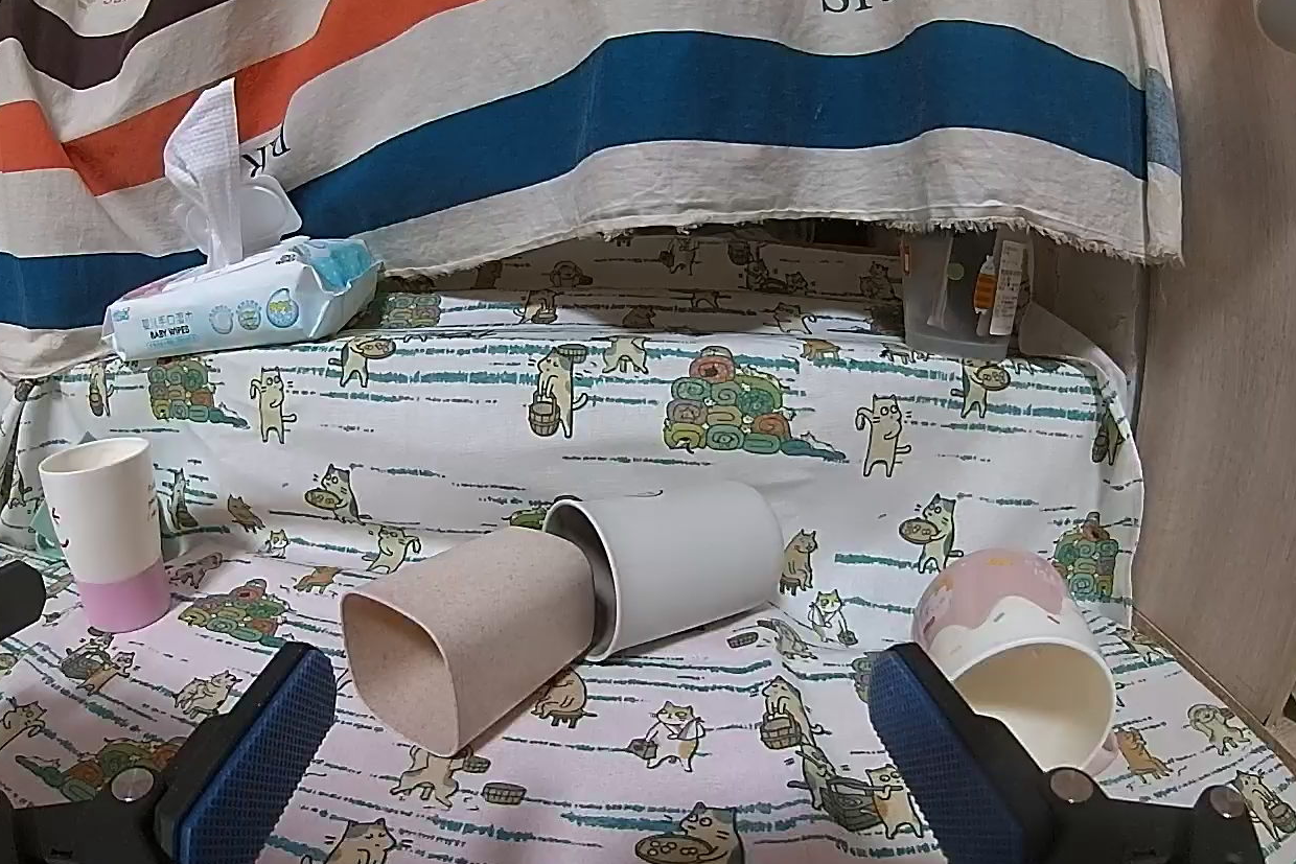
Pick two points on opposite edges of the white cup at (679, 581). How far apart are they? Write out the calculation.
Real span ≈ 7.1 cm
Opposite edges: (652, 498), (695, 629)
Apparent span = √((695 - 652)² + (629 - 498)²) = 138 px
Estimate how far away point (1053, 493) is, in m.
0.361
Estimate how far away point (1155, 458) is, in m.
0.314
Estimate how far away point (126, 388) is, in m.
0.408
